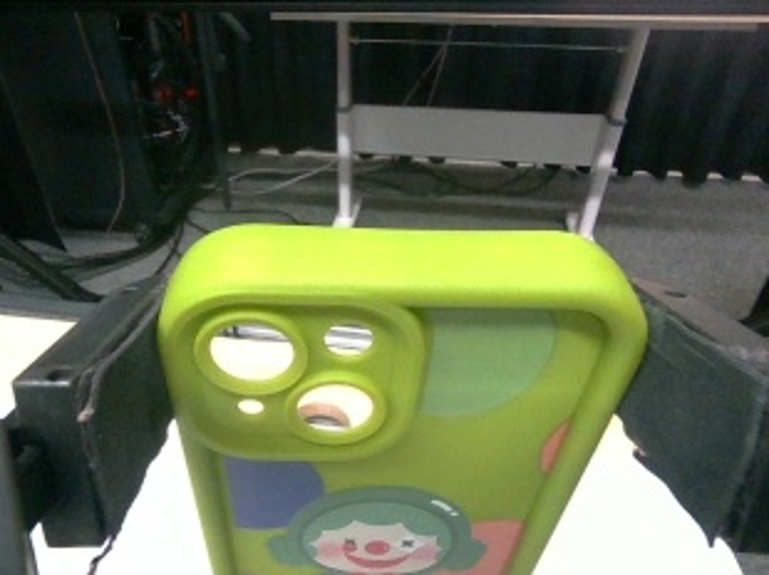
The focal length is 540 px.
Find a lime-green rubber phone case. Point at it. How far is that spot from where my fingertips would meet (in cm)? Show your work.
Where the fingertips would meet: at (379, 307), depth ~ 11.2 cm
Lime-green rubber phone case: at (400, 363), depth ~ 7.9 cm
Forward = object depth - fingertip depth = 7.9 - 11.2 = -3.3 cm
Right of the fingertips ~ 0.1 cm
Down from the fingertips ~ 0.6 cm
Distance = sqrt(forward**2 + right**2 + down**2) = sqrt((-3.3)**2 + 0.1**2 + 0.6**2) = 3.4 cm
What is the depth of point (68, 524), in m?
0.068
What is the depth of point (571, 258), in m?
0.078
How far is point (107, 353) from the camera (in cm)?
6.9
